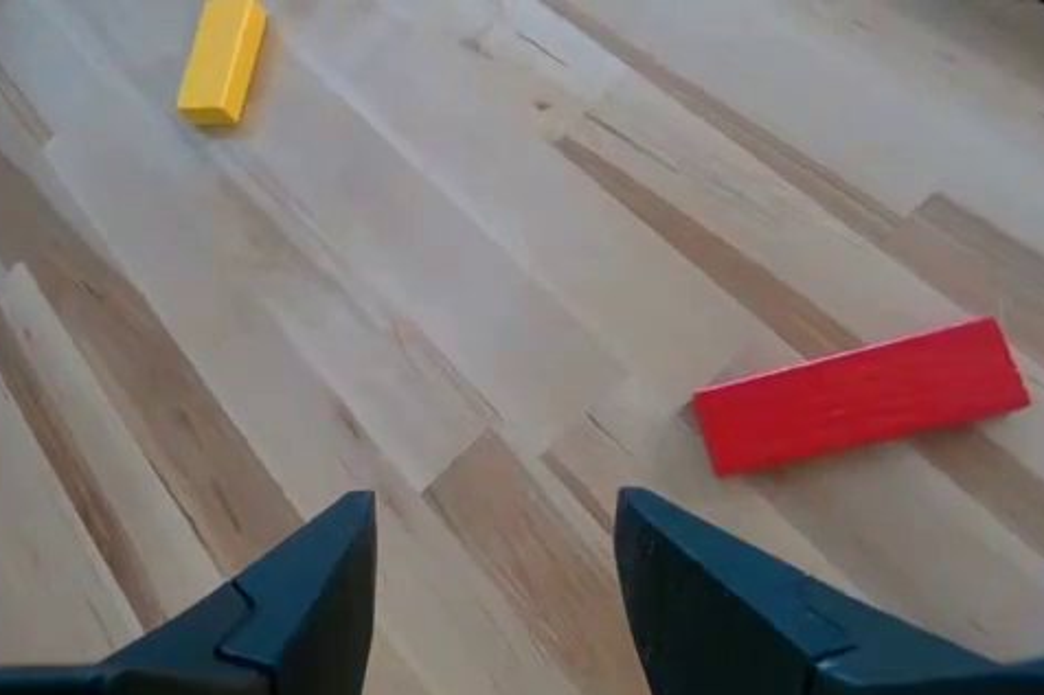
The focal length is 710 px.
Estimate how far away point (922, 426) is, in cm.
21.7
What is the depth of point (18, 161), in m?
0.391
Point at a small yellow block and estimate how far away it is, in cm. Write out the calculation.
Pixel: (222, 60)
Edge pixels: (191, 53), (254, 71)
Size in pixels = √((254 − 191)² + (71 − 53)²) = 66 px
Real size ≈ 3.3 cm
Depth = focal length × real size ÷ size in pixels = 710 × 3.3 ÷ 66 = 35.5 cm
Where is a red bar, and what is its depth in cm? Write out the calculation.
Pixel: (863, 400)
Edge pixels: (848, 352), (871, 444)
Size in pixels = √((871 − 848)² + (444 − 352)²) = 95 px
Real size ≈ 3.0 cm
Depth = focal length × real size ÷ size in pixels = 710 × 3.0 ÷ 95 = 22.4 cm
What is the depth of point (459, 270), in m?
0.290
